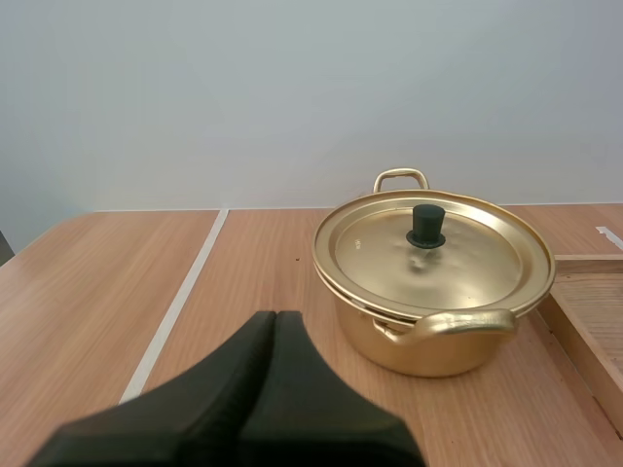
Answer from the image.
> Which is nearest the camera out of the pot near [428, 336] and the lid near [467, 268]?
the pot
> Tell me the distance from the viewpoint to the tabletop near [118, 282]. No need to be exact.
372 mm
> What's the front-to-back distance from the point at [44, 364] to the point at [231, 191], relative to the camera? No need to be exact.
203 mm
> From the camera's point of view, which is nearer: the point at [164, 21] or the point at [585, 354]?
the point at [585, 354]
